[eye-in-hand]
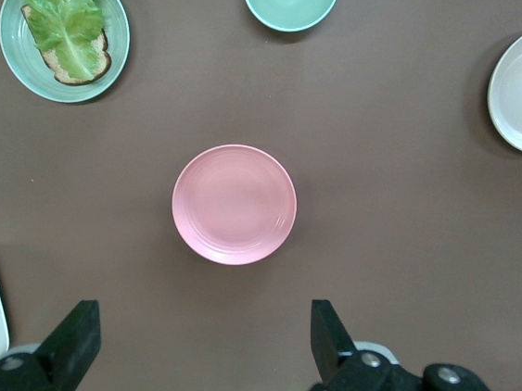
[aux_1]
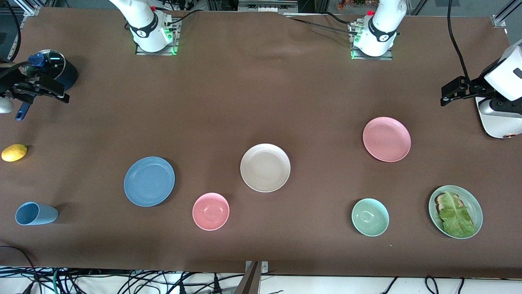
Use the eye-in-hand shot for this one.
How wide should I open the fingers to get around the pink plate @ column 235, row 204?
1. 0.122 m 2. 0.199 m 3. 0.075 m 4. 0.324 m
2

